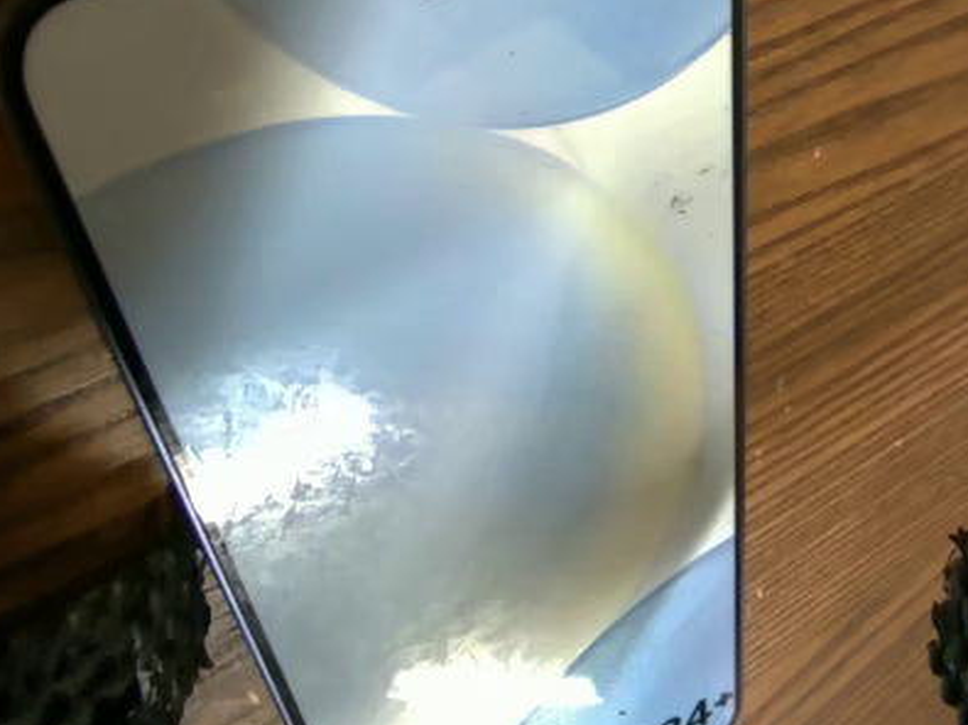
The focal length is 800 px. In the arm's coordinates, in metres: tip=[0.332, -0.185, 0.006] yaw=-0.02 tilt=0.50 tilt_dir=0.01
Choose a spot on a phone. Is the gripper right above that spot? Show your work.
Phone: pixel (376, 126)
Spot straight below the gripper: (506, 490)
Gap right in the image ≈ -0.012 m
Gap up in the image ≈ 0.052 m
Image right, in the arm's axes = (cos(yaw), sin(yaw)) = (cos(-0.02), sin(-0.02)) = (1.000, -0.020)
Image up, in the arm's axes = (-sin(yaw), cos(yaw)) = (0.020, 1.000)
Move = gap right * image right + gap up * image up = -0.012 * (1.000, -0.020) + 0.052 * (0.020, 1.000) = (-0.011, 0.052) m
New position = tip + move = (0.332, -0.185) + (-0.011, 0.052) = (0.321, -0.133) m
Distance to move = sqrt((-0.011)^2 + 0.052^2) = 0.053 m
Lined up (within 0.02 m)? 0.053 >= 0.02, so no
